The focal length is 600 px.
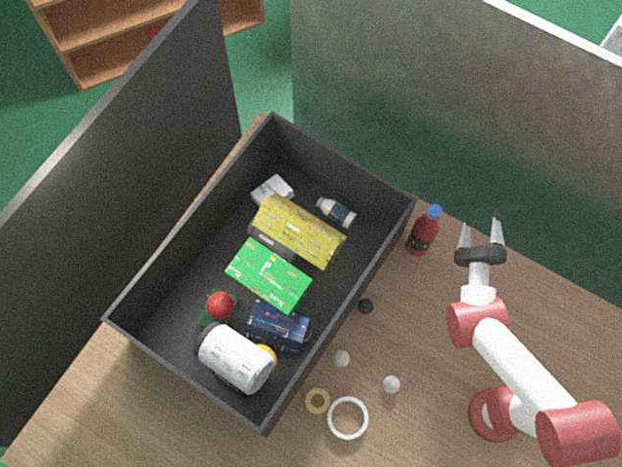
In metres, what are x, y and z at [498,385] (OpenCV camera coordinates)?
(0.443, 0.360, 1.410)

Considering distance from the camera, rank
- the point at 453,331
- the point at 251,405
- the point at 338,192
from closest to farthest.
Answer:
the point at 453,331
the point at 251,405
the point at 338,192

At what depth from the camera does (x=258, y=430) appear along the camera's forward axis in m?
1.16

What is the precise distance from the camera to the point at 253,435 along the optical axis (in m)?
1.36

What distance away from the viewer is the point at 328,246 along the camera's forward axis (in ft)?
4.46

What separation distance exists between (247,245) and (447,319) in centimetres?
45.9

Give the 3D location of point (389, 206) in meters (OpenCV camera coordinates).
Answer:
(0.188, -0.064, 1.437)

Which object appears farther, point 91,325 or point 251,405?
point 91,325

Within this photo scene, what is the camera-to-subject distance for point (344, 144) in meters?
1.95

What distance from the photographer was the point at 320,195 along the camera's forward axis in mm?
1578

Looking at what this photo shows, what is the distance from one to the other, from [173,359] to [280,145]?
583mm

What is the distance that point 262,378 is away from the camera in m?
1.24

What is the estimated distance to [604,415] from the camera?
3.118 feet

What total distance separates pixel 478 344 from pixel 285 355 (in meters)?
0.48

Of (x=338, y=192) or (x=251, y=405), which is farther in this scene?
(x=338, y=192)

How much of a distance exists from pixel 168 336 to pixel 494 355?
0.76 meters

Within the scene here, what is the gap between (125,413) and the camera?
138.0 cm
